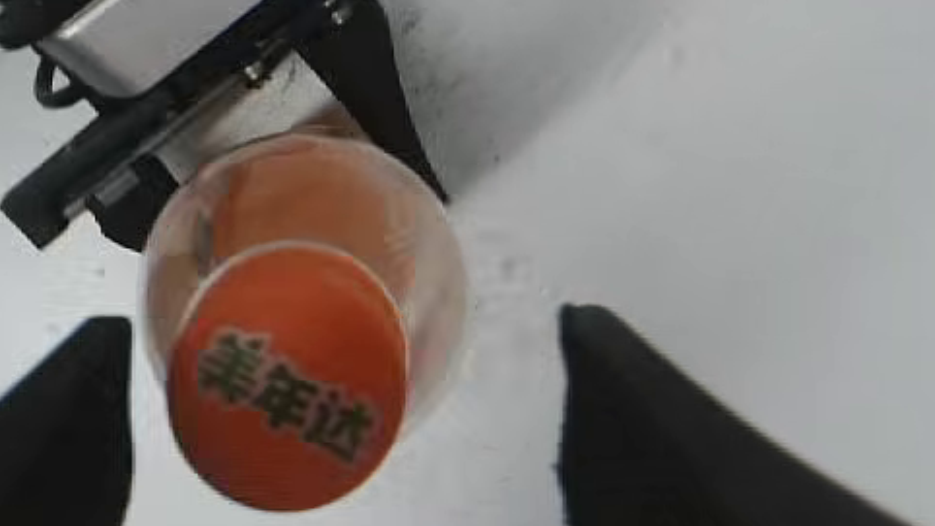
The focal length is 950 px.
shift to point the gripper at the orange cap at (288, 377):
0.7 centimeters to the left and 1.0 centimeters up
